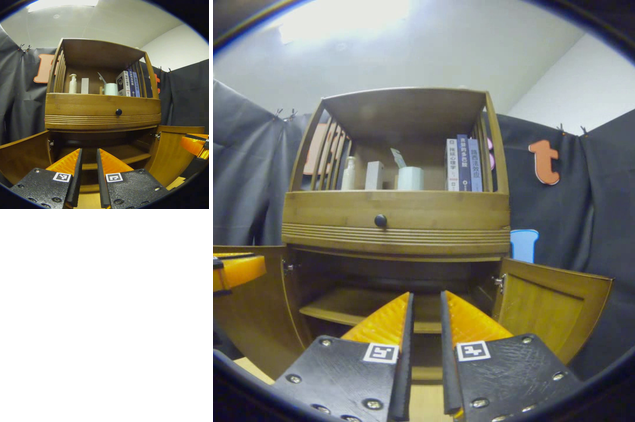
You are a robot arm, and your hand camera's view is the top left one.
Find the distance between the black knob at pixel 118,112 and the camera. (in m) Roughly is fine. 0.34
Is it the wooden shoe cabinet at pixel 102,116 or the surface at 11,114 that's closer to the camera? wooden shoe cabinet at pixel 102,116
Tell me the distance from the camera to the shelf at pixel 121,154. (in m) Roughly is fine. 0.48
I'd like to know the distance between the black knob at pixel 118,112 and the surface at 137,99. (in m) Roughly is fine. 0.11
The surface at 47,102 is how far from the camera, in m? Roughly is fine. 0.28
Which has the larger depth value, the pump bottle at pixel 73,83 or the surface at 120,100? pump bottle at pixel 73,83
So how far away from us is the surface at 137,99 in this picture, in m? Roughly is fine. 0.38
